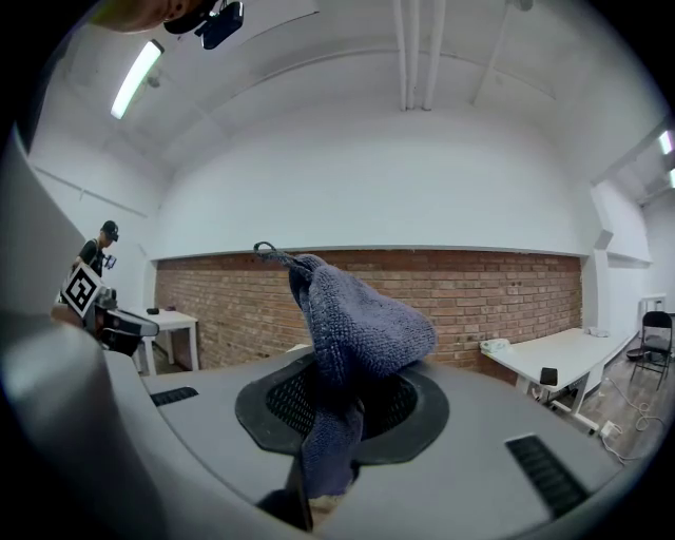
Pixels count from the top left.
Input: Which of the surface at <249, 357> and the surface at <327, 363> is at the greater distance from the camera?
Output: surface at <249, 357>
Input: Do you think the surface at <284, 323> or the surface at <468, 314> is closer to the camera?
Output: surface at <468, 314>
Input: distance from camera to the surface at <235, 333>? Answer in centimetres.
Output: 116.6
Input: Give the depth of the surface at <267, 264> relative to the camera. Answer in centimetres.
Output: 120.3
